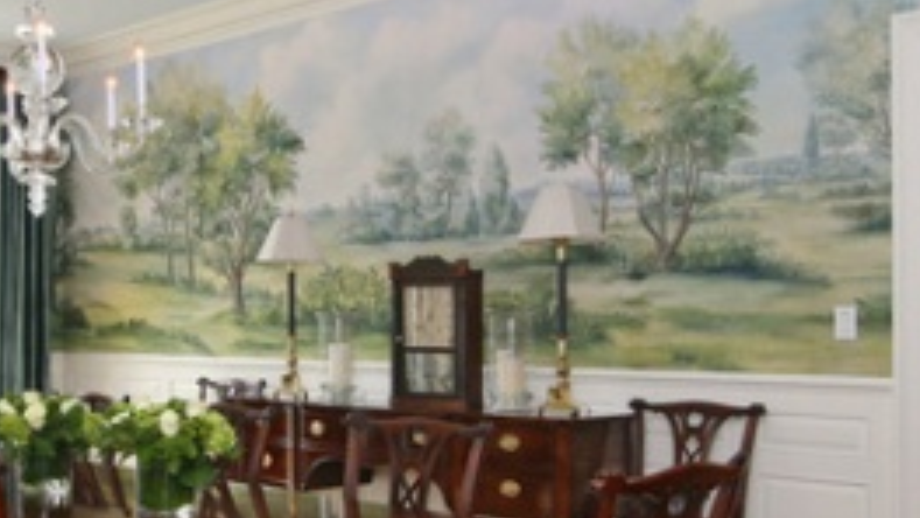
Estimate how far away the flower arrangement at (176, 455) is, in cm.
316.6
